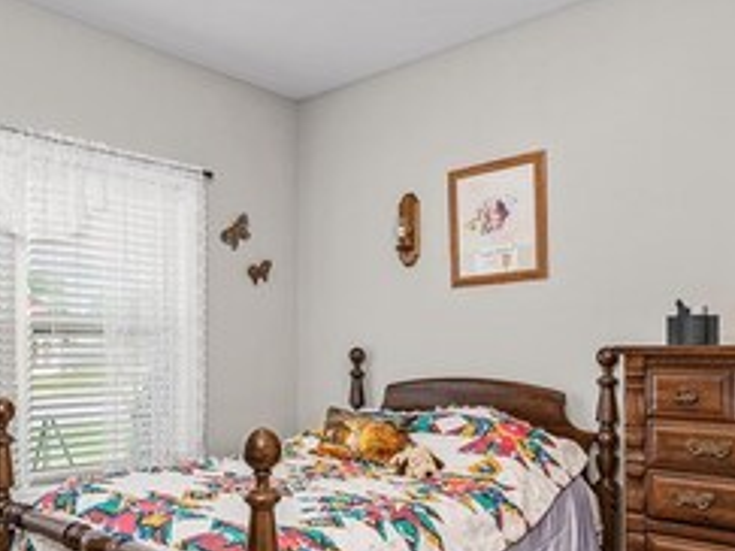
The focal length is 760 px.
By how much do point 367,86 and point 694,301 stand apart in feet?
7.25

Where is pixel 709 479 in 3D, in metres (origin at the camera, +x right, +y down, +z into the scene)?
(1.17, 0.74, 2.78)

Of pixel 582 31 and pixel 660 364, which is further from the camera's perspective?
pixel 582 31

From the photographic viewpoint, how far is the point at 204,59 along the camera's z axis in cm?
422

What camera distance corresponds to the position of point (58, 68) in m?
3.57

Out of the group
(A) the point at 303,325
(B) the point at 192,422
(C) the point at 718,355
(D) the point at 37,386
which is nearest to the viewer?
(C) the point at 718,355

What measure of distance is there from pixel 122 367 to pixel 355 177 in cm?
179

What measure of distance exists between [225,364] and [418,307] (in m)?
1.14

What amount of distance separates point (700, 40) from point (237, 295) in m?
2.55

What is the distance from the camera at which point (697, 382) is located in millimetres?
2831

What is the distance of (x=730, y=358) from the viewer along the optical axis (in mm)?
2772

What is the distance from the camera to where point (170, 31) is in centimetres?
386

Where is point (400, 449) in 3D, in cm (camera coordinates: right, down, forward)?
(12, 77, 327)

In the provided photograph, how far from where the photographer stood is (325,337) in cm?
462

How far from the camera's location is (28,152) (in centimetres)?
337

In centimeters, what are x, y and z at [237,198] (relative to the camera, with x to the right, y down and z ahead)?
(-79, -43, 442)

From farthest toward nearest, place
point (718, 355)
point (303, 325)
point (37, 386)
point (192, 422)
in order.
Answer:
point (303, 325)
point (192, 422)
point (37, 386)
point (718, 355)

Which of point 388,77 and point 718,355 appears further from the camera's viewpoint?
point 388,77

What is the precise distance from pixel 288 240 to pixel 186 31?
1.41m

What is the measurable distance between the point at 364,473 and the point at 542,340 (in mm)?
1190

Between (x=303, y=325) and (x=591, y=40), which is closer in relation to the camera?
(x=591, y=40)

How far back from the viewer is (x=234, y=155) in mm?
4442

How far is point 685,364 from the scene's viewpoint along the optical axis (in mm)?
2859
